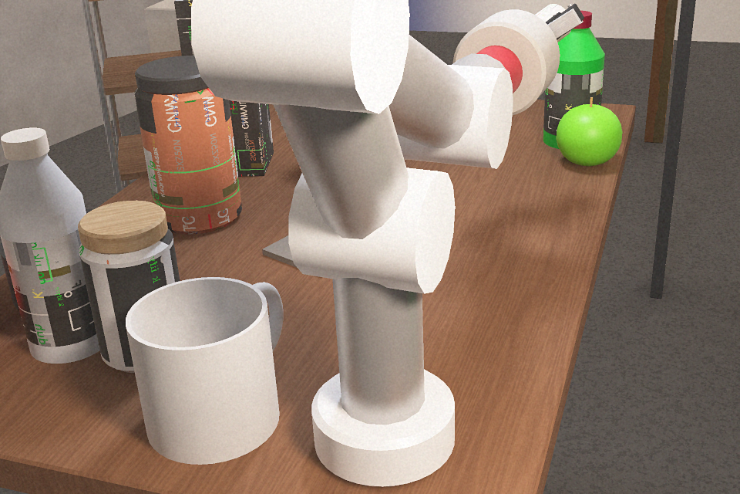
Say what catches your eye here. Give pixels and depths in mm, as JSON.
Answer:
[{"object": "bottle", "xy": [45, 250], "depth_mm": 643}, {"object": "jar", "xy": [123, 268], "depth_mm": 623}]

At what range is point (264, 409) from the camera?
1.916 feet

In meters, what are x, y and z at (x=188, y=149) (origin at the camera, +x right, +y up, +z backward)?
(-0.165, 0.088, -0.829)

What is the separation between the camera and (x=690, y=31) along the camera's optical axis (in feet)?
7.190

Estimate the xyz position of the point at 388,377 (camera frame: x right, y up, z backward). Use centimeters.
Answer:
(1.1, -7.5, -53.2)

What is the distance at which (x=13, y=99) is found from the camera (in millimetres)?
3667

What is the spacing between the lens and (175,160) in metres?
0.834

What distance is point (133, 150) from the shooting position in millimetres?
2092

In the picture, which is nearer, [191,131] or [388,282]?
[388,282]

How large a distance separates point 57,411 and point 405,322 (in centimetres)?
27.1

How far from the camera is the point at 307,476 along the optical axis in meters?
0.561

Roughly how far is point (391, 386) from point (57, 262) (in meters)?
0.271

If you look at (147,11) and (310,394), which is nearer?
(310,394)

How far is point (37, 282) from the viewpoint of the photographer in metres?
0.654

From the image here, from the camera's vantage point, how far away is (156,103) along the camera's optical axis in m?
0.812

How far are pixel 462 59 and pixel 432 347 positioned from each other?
0.702 feet

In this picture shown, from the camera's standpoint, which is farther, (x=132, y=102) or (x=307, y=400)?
(x=132, y=102)

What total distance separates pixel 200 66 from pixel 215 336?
278 mm
